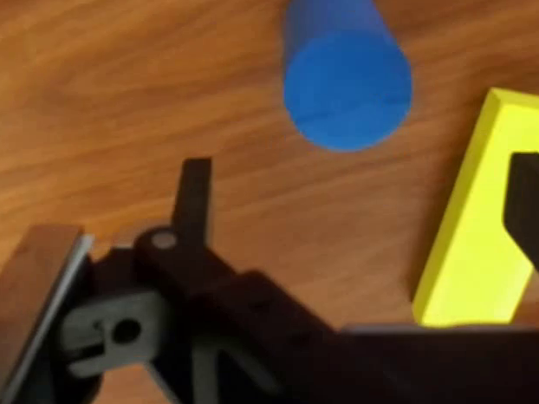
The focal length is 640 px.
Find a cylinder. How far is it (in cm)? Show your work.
Position in the image: (346, 80)
Opposite edges: (282, 65), (409, 64)
Size in pixels = √((409 − 282)² + (65 − 64)²) = 127 px
Real size ≈ 3.4 cm
Distance = focal length × real size / size in pixels = 640 × 3.4 / 127 = 17.1 cm
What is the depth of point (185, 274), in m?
0.106
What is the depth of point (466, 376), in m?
0.086
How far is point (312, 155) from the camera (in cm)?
23.8
